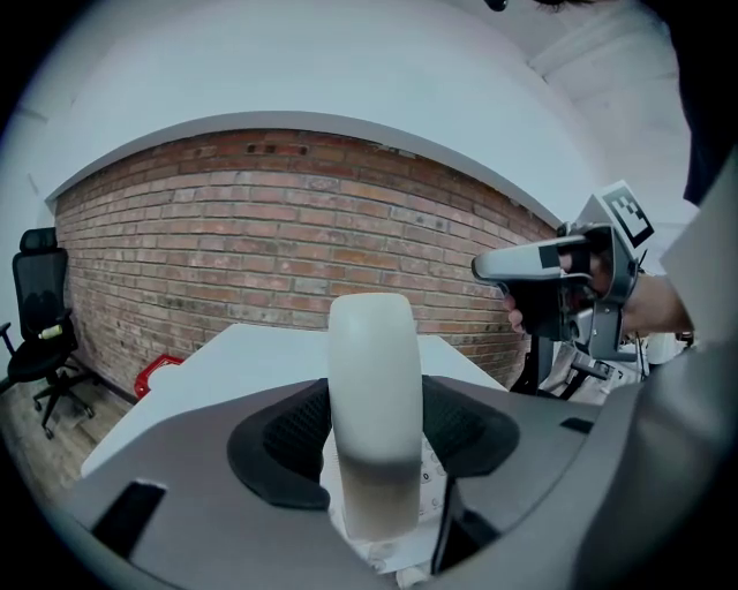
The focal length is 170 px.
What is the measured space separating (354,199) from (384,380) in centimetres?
59.3

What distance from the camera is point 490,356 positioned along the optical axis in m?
0.825

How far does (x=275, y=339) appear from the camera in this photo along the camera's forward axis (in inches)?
19.45

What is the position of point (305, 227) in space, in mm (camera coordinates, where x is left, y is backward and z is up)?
(218, -530, 218)

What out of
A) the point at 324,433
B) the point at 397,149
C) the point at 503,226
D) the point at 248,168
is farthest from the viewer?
the point at 503,226

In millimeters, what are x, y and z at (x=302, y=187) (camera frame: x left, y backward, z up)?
(227, -501, 354)

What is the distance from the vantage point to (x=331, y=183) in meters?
0.518

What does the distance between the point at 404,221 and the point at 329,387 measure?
612mm

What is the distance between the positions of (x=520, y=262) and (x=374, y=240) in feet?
1.649

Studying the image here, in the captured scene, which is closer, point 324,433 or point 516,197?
point 324,433

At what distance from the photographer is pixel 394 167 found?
545 millimetres

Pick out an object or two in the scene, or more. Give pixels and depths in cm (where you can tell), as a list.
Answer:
- keypad (434, 471)
- pale handset (371, 345): 8.2 cm

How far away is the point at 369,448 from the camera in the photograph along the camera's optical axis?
0.070 m

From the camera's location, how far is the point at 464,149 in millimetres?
441

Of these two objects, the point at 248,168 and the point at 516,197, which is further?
the point at 516,197

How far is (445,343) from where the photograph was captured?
62.9cm

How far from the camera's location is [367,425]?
7.3 centimetres

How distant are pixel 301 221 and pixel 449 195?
0.566 meters
